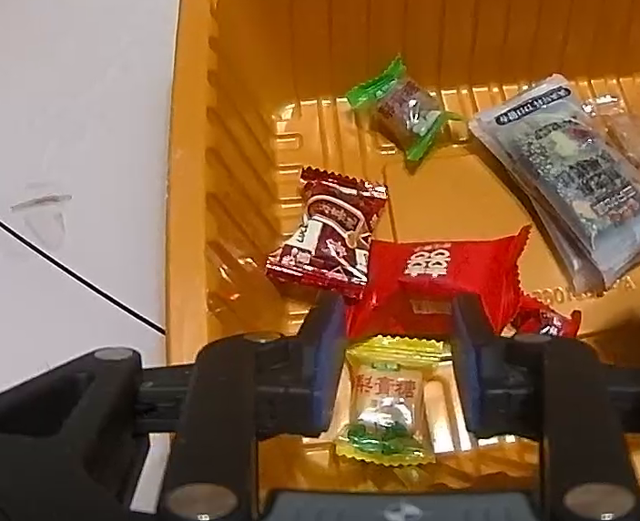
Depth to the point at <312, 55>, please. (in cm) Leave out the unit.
27.9
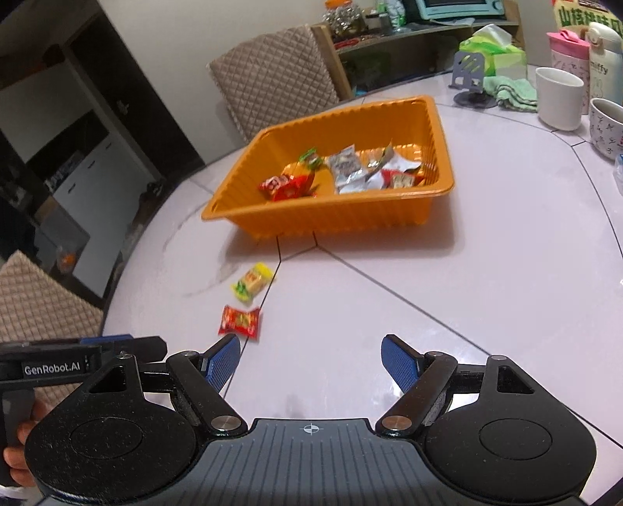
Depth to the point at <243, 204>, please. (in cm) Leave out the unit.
37.6
